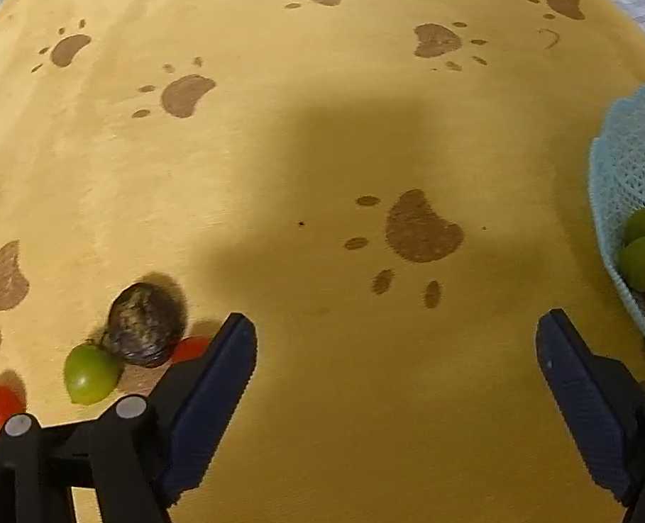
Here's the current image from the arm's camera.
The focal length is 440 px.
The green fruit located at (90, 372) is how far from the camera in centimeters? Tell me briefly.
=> Roughly 18.4 cm from the viewpoint.
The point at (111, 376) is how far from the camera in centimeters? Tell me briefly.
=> Roughly 19.1 cm from the viewpoint.
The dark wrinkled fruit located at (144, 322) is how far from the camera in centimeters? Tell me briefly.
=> Roughly 19.4 cm from the viewpoint.
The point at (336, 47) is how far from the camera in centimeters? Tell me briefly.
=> Roughly 29.8 cm from the viewpoint.
